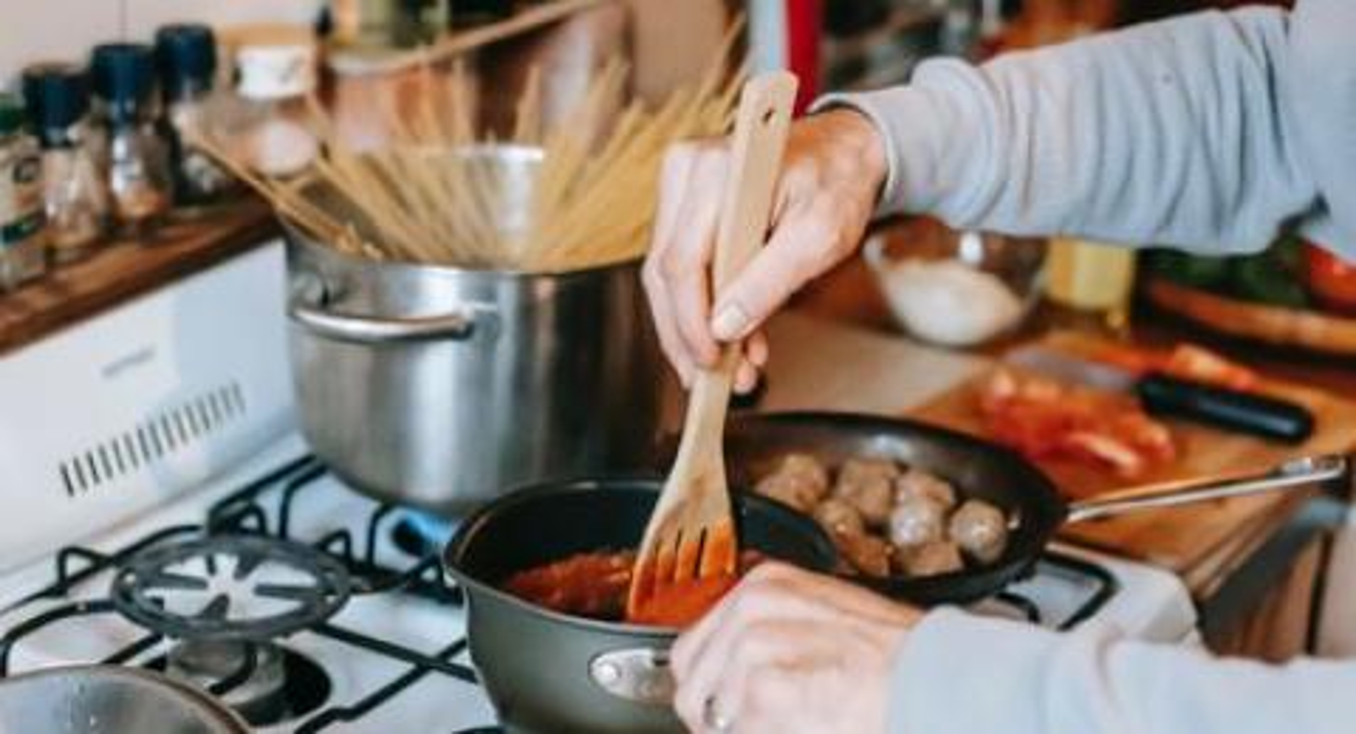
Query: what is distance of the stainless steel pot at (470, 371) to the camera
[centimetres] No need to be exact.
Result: 191 cm
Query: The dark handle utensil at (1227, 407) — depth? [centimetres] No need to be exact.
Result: 227 cm
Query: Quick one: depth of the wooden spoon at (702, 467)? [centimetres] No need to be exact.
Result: 181 cm
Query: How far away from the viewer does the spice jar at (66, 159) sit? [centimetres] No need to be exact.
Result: 202 cm
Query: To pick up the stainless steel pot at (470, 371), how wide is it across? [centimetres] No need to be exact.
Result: 21 cm
